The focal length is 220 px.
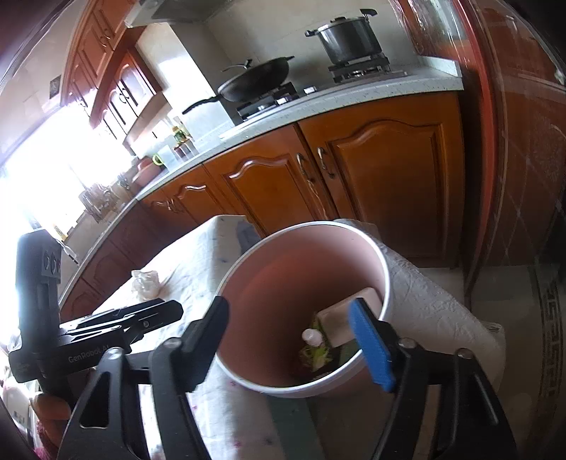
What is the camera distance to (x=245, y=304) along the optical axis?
28.9cm

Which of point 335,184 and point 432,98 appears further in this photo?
point 335,184

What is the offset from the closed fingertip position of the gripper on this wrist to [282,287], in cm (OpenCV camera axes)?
(-0.8, 3.0, 19.5)

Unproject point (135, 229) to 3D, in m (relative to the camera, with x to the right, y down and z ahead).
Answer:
(-1.108, -0.101, 1.307)

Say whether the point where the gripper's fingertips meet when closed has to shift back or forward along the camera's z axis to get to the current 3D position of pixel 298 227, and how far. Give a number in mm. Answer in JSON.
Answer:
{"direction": "forward", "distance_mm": 152}

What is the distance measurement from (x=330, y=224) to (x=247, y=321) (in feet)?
0.551

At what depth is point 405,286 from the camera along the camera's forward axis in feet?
1.269

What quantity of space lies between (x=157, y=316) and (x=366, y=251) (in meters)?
0.214

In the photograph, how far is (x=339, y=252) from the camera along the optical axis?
279mm

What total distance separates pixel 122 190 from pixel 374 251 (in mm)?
2051

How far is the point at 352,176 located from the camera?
62.7cm

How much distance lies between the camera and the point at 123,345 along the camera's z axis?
104 millimetres

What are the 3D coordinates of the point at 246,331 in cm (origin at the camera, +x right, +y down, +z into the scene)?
(-5.4, 11.8, 27.0)

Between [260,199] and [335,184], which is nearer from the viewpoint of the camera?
[335,184]

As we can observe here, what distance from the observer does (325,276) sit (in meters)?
0.321

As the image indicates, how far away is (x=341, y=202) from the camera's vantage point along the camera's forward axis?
2.372 feet

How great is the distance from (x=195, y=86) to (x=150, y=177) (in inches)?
44.86

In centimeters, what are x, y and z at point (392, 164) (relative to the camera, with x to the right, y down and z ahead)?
(29.8, -22.1, 53.8)

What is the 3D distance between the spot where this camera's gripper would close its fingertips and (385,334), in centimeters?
6.3

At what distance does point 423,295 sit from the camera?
13.97 inches

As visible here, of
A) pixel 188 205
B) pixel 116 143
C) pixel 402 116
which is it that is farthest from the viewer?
pixel 116 143

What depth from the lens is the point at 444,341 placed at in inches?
10.83

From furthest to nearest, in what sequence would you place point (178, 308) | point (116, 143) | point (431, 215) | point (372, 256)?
1. point (116, 143)
2. point (431, 215)
3. point (372, 256)
4. point (178, 308)

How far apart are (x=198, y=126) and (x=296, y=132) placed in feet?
2.559

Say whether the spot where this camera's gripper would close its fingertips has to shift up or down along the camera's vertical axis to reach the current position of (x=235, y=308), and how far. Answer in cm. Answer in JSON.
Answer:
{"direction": "down", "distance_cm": 5.0}

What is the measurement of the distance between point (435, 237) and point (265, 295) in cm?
66.6

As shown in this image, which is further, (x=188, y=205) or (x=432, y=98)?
(x=188, y=205)
